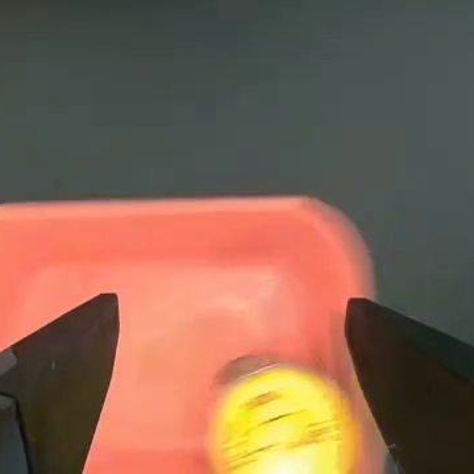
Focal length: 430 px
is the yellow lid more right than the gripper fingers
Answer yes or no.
Yes.
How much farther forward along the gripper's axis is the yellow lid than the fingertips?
2.4 cm.
